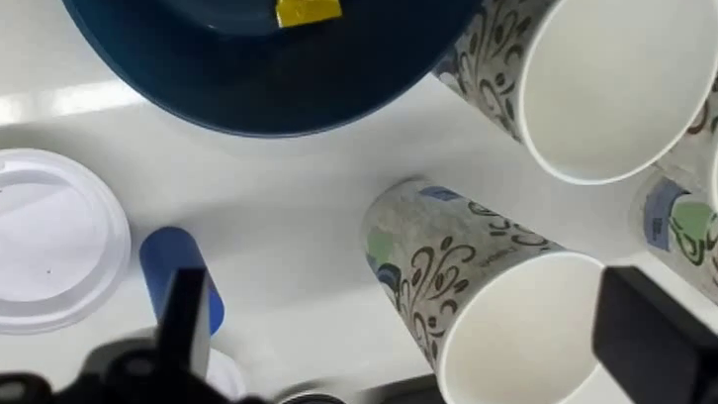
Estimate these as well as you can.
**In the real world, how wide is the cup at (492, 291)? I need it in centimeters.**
Approximately 7.8 centimeters

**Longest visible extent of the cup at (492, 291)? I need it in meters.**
Approximately 0.115 meters

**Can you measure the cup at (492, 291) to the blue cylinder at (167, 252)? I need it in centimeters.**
Approximately 14.5 centimeters

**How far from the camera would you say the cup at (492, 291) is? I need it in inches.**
Approximately 12.1 inches

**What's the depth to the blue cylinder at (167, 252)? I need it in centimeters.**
Approximately 33.6 centimeters

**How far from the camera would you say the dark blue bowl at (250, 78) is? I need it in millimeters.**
Approximately 310 millimeters

